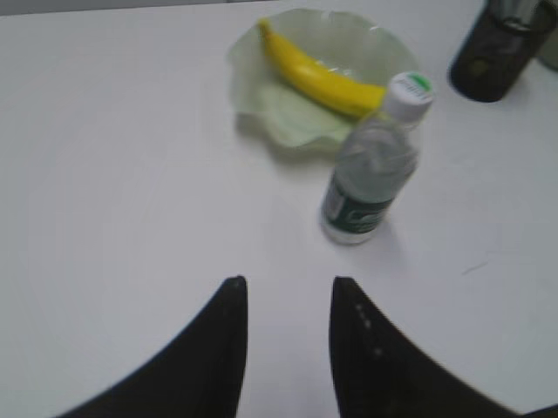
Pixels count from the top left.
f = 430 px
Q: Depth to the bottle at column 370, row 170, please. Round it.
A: 32cm
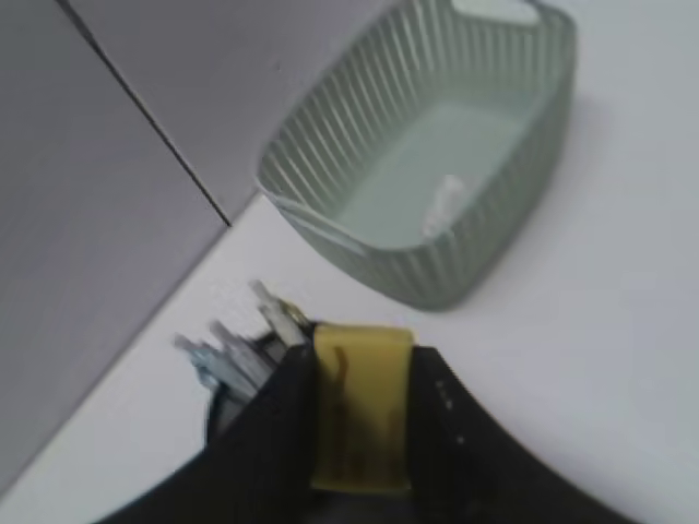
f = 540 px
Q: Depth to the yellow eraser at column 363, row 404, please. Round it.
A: 11cm
